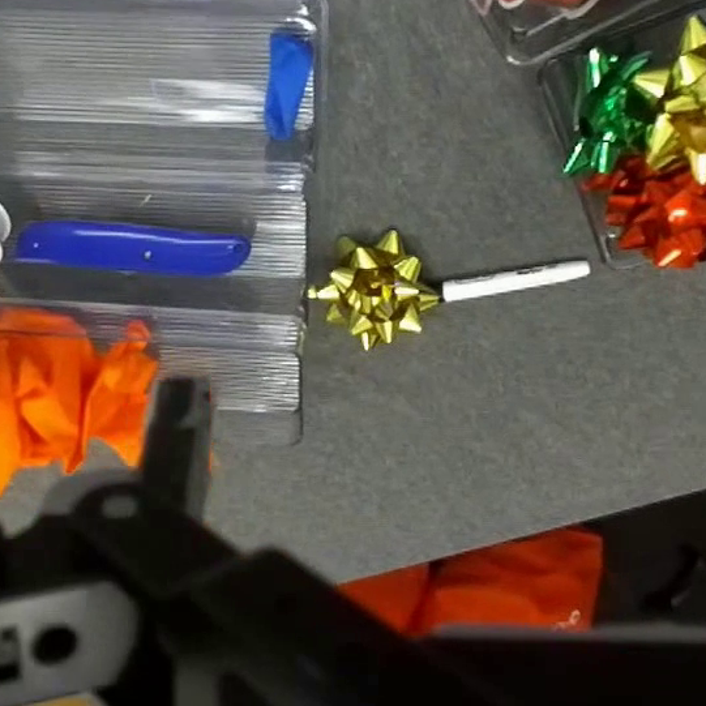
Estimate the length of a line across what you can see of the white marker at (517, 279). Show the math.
Physical size ~ 8.8 cm
Endpoints: (442, 292), (590, 268)
Size in the image = sqrt((590 - 442)**2 + (292 - 268)**2) = 150 px
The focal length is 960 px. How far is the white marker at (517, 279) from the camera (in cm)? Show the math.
Distance = focal length * physical size / size in the image = 960 * 8.8 / 150 = 56.3 cm
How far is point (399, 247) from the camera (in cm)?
57.3
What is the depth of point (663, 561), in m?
1.363
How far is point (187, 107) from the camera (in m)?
0.526
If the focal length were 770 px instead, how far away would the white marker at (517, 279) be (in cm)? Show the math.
Distance = focal length * physical size / size in the image = 770 * 8.8 / 150 = 45.2 cm
